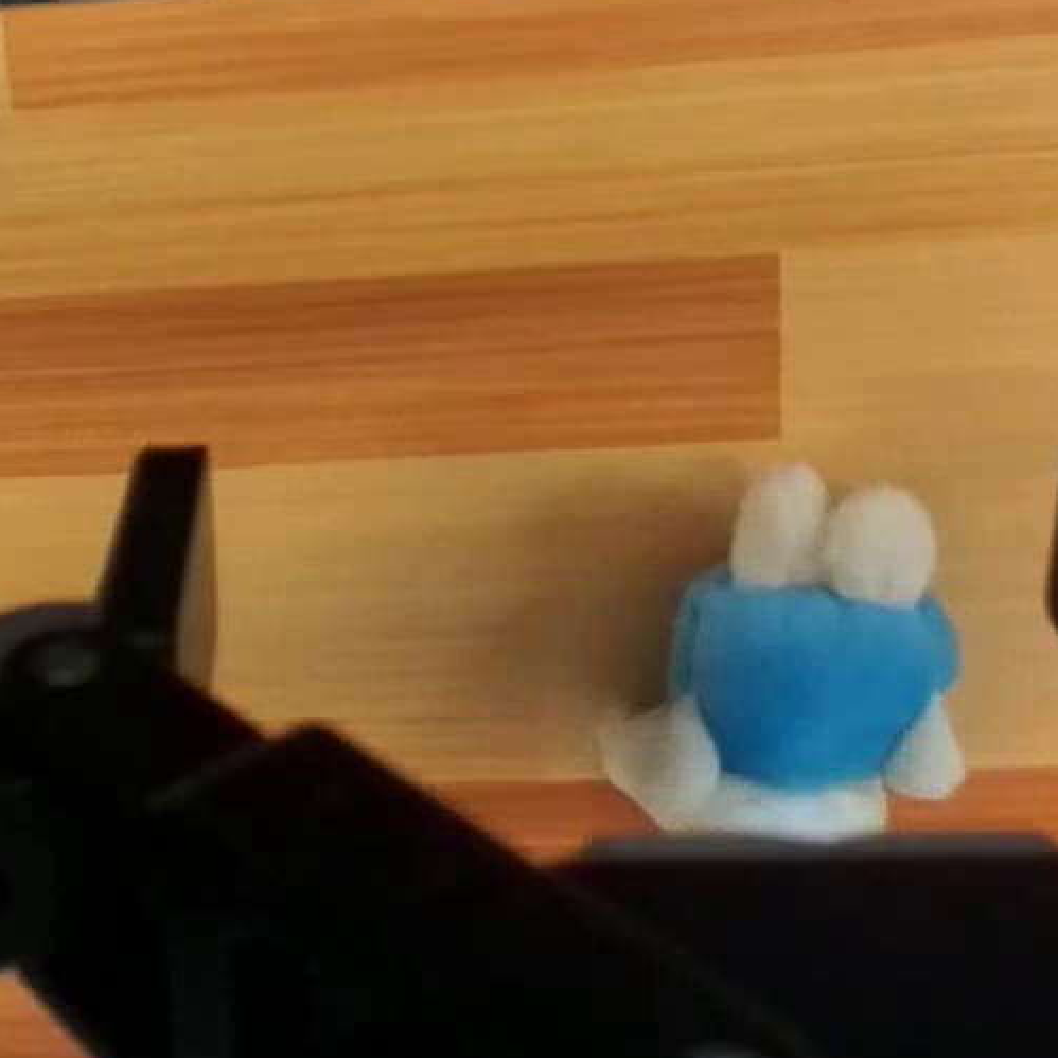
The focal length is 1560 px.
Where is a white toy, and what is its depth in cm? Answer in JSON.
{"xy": [810, 685], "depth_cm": 23.8}
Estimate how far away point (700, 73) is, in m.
0.238
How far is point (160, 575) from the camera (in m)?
0.128
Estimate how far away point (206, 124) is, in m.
0.246
